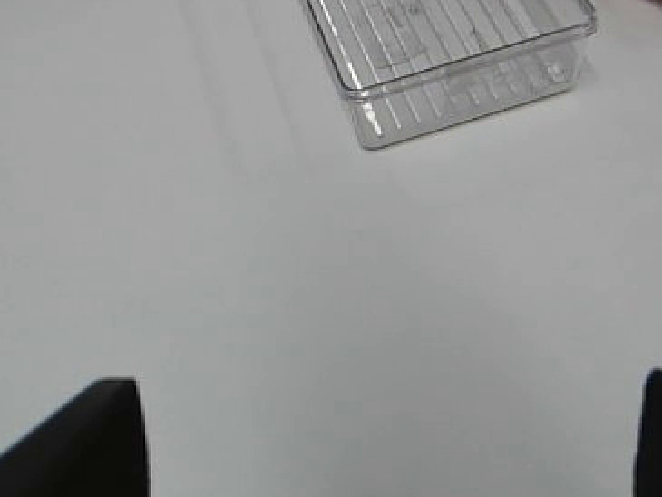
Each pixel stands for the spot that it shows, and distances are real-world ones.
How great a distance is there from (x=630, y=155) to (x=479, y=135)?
3.00 inches

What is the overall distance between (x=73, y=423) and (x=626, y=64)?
1.416 ft

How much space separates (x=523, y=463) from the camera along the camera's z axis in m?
0.358

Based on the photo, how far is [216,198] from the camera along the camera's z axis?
456 mm

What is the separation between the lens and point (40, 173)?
0.480 metres

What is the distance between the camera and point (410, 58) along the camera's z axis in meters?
0.495

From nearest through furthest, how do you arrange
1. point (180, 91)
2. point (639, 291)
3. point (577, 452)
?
point (577, 452), point (639, 291), point (180, 91)

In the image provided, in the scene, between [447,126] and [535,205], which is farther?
[447,126]

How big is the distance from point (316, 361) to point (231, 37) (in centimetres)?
22.1

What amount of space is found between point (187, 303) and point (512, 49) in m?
0.197

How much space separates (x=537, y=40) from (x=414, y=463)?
210 mm

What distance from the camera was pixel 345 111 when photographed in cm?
47.9

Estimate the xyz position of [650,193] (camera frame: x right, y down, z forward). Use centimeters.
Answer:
(15.4, -2.7, 42.4)

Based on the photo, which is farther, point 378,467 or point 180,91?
point 180,91

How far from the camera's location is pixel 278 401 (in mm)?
388

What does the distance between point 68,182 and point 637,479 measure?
1.317ft

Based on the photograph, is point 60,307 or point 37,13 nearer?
point 60,307

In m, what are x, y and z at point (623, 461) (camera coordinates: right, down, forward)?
(0.115, 0.084, 0.353)

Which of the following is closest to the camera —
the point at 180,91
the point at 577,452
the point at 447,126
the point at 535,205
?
the point at 577,452

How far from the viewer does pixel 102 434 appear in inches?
4.16

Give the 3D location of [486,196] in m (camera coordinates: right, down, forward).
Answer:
(0.077, -0.025, 0.436)

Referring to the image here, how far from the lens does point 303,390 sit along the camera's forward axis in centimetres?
38.9

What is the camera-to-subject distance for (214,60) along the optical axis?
514mm
